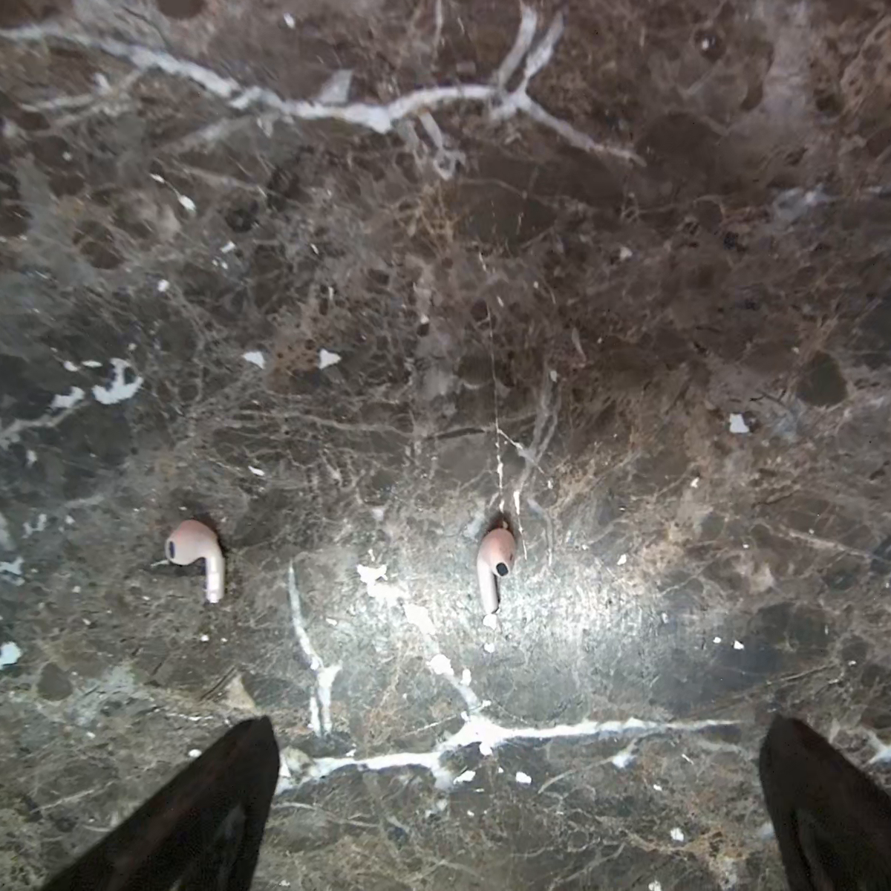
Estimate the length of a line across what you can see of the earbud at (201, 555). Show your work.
Physical span: about 2.5 cm
Edge pixels: (176, 529), (223, 579)
Apparent span = sqrt((223 - 176)^2 + (579 - 529)^2) = 69 px
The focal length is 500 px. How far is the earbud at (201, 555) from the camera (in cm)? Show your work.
Depth = focal length * physical span / apparent span = 500 * 2.5 / 69 = 18.1 cm
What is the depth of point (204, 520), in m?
0.20
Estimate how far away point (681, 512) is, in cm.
18.3
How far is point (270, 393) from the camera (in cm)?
18.8
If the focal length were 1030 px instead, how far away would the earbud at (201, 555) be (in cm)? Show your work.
Depth = focal length * physical span / apparent span = 1030 * 2.5 / 69 = 37.3 cm
